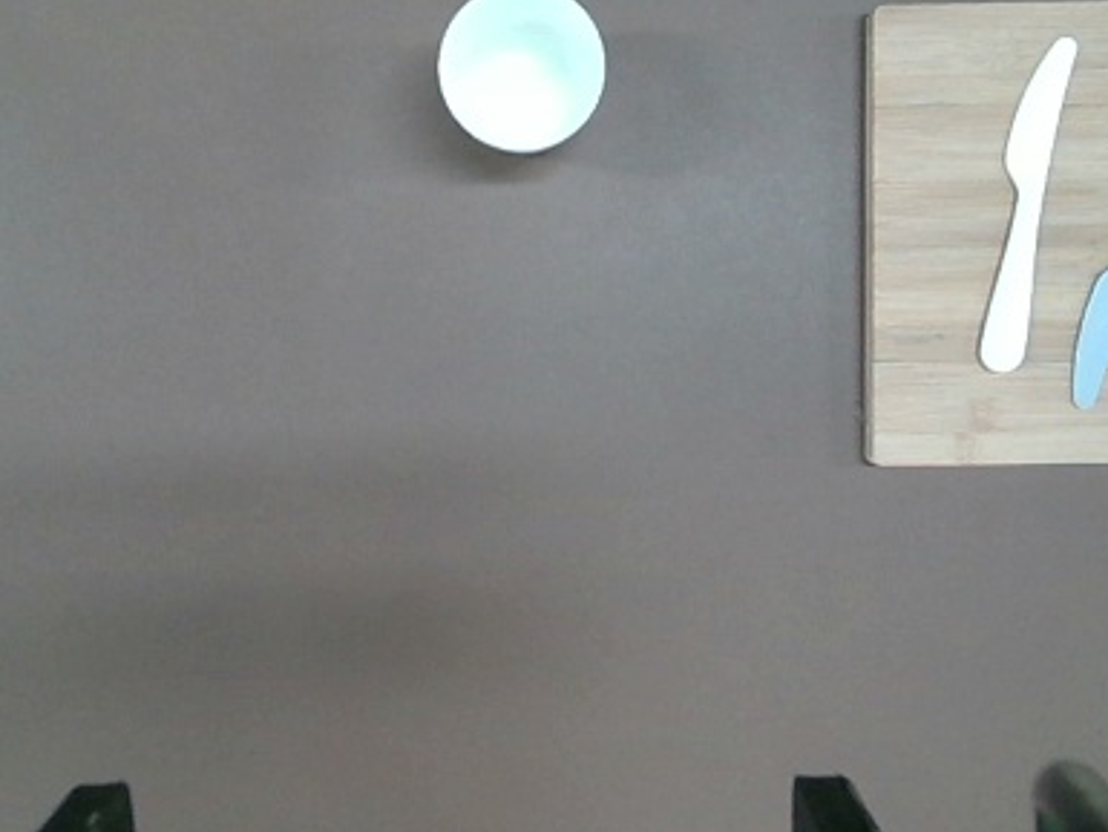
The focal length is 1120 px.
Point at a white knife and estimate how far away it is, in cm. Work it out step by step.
Position in the image: (1037, 113)
Endpoints: (996, 369), (1049, 51)
Span in the image = √((1049 - 996)² + (369 - 51)²) = 322 px
True span ≈ 16.5 cm
Depth = focal length × true span / span in the image = 1120 × 16.5 / 322 = 57.4 cm
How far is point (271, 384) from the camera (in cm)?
60.3
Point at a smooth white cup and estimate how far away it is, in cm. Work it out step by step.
Position in the image: (519, 53)
Endpoints: (438, 69), (602, 69)
Span in the image = 602 - 438 = 164 px
True span ≈ 7.8 cm
Depth = focal length × true span / span in the image = 1120 × 7.8 / 164 = 53.3 cm
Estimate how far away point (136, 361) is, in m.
0.604
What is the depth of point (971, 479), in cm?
59.7
